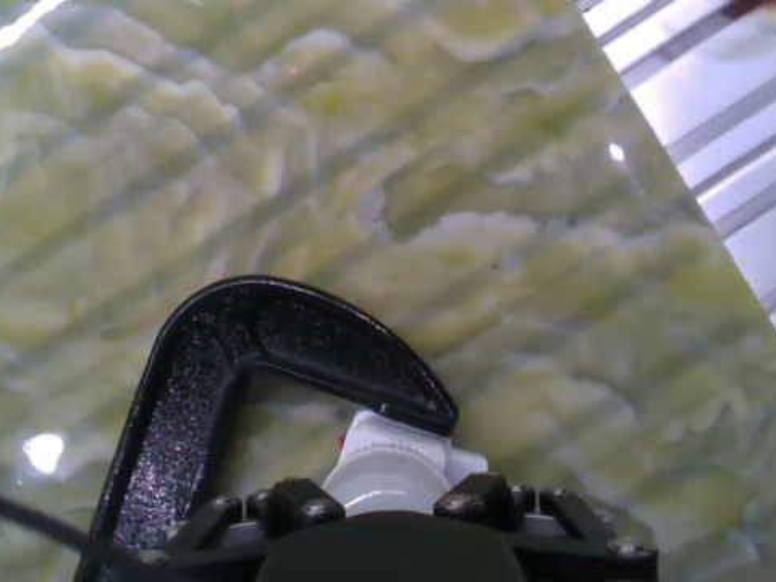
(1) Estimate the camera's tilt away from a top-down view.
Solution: 3 degrees
